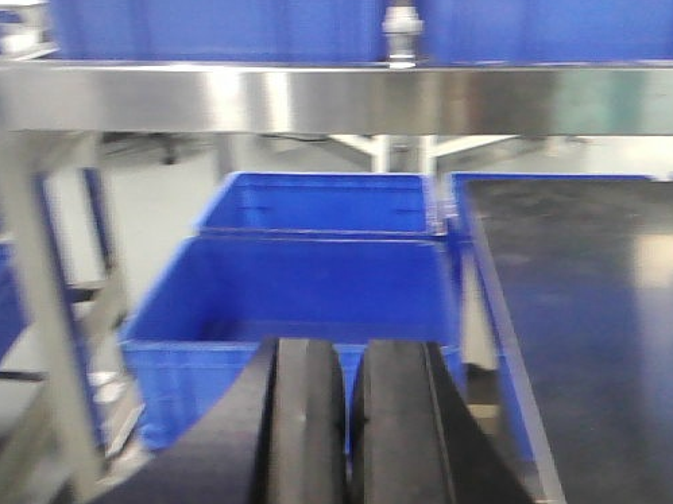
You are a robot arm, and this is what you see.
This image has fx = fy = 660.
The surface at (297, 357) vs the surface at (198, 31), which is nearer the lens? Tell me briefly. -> That would be the surface at (297, 357).
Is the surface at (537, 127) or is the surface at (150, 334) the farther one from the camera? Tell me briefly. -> The surface at (150, 334) is deeper.
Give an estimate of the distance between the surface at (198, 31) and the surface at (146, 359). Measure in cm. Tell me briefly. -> That's roughly 40.2 cm.
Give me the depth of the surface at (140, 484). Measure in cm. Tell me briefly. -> That's 7.2 cm.
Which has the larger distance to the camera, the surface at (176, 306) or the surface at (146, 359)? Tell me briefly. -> The farther one is the surface at (176, 306).
